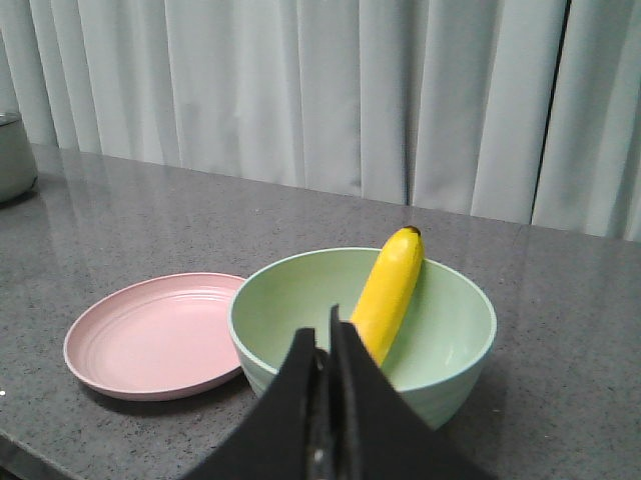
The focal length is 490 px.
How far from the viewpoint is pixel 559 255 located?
0.668 metres

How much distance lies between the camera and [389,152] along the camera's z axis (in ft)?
2.722

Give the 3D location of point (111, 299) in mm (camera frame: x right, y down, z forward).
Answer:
(-218, 75, 526)

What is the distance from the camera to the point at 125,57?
3.456ft

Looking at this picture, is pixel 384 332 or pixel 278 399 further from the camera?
pixel 384 332

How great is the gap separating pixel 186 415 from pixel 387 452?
1.241ft

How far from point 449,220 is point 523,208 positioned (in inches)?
4.37

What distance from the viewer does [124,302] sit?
1.746 feet

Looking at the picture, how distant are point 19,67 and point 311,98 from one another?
839mm

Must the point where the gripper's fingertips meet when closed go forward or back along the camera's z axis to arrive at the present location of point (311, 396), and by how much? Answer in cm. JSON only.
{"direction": "back", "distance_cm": 3.4}

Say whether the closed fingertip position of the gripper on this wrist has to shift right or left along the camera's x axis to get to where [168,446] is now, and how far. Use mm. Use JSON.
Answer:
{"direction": "left", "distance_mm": 115}

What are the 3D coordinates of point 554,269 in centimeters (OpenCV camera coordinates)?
(30.1, 5.2, 63.2)

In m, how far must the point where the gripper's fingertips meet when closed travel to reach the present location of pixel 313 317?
0.347

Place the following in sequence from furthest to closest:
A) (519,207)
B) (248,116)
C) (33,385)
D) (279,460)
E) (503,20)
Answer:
1. (248,116)
2. (519,207)
3. (503,20)
4. (33,385)
5. (279,460)

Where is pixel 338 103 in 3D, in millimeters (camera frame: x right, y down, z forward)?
(35, -214, 845)

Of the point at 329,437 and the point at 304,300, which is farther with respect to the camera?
the point at 304,300

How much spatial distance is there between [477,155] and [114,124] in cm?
81.7

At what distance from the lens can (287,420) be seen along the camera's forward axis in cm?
7.5

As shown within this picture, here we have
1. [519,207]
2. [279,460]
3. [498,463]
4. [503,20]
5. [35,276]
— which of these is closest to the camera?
[279,460]

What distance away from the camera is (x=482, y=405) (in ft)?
1.354

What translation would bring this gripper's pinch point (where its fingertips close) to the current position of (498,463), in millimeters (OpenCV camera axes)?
(127, 138, 242)

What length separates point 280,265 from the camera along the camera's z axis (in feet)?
1.450

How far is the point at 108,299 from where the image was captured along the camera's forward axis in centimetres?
52.4

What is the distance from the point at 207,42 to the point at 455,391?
81.9 centimetres

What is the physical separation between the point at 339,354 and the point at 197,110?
973 millimetres

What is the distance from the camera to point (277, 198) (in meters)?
0.894

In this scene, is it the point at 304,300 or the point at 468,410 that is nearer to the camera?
the point at 468,410
